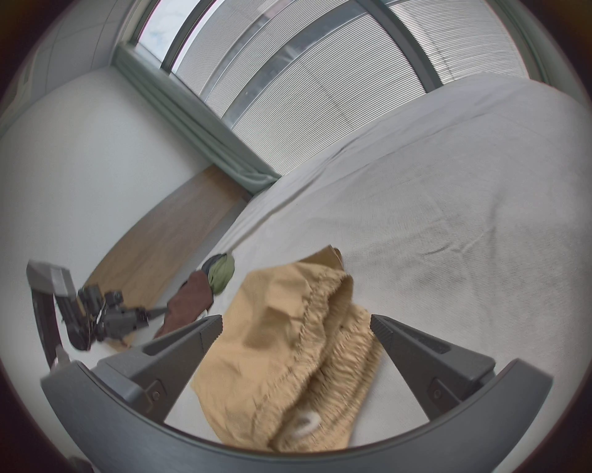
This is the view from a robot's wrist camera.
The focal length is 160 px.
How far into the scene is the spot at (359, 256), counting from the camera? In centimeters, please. approximately 19.1 centimetres
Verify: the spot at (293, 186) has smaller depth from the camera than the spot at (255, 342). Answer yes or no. no
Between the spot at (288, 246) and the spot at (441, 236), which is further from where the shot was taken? the spot at (288, 246)
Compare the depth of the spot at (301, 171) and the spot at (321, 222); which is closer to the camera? the spot at (321, 222)
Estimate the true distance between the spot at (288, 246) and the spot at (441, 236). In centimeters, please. approximately 27.0 centimetres
